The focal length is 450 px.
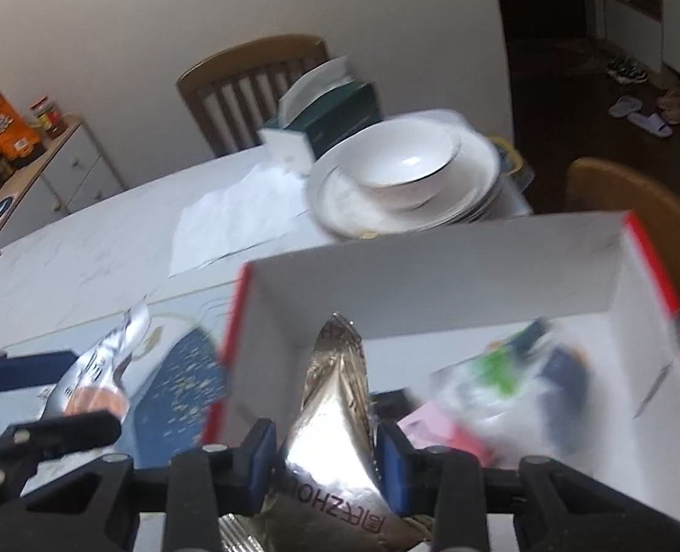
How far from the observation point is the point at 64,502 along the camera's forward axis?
2.68 inches

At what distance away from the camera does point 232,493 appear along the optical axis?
91 mm

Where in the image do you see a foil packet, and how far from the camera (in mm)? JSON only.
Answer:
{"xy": [332, 425], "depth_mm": 124}

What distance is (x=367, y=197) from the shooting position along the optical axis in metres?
0.418

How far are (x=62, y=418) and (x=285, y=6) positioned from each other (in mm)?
1188

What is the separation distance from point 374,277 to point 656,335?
19.7 centimetres

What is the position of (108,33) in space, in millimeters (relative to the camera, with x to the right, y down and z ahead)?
(-641, -709, 1044)

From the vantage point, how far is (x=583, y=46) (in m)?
2.312

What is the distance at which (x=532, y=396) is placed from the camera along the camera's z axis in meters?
0.226

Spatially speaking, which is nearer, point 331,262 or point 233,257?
point 331,262

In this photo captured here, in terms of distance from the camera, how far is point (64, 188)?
3.586ft

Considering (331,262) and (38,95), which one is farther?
(38,95)

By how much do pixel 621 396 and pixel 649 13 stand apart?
99.15 inches

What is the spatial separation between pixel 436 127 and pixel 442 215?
3.51 inches

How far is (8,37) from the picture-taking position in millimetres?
970

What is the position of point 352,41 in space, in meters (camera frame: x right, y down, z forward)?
(0.037, -0.645, 1.134)

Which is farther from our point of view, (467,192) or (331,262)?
(467,192)

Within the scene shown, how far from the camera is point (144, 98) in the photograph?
1.203 meters
